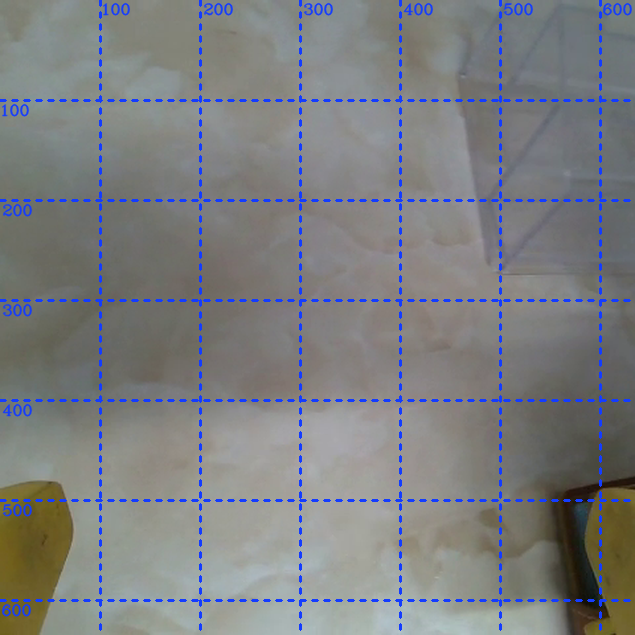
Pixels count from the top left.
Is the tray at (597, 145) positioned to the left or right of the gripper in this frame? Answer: right
